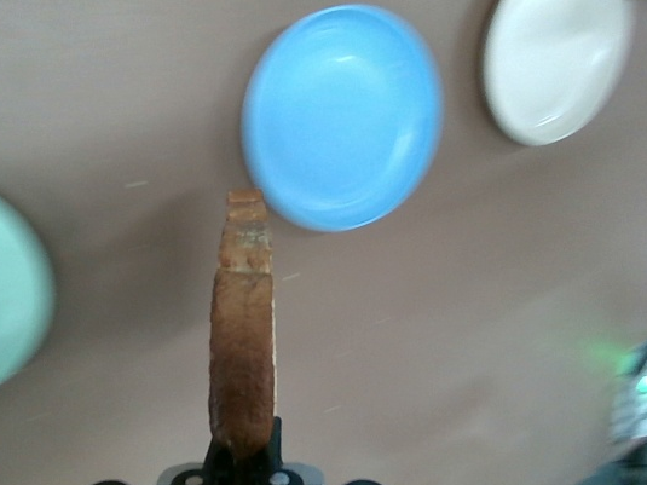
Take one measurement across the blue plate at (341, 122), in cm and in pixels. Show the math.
Real size ≈ 19.6 cm
Opposite edges: (342, 6), (342, 230)
Size in the image = 230 − 6 = 224 px
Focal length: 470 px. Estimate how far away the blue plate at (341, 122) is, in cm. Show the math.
Depth = focal length × real size ÷ size in the image = 470 × 19.6 ÷ 224 = 41.1 cm
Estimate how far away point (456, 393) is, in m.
0.652
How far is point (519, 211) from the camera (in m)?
0.581
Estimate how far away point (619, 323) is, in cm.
75.6
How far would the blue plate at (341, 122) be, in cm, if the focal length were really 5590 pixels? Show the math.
Depth = focal length × real size ÷ size in the image = 5590 × 19.6 ÷ 224 = 489.1 cm
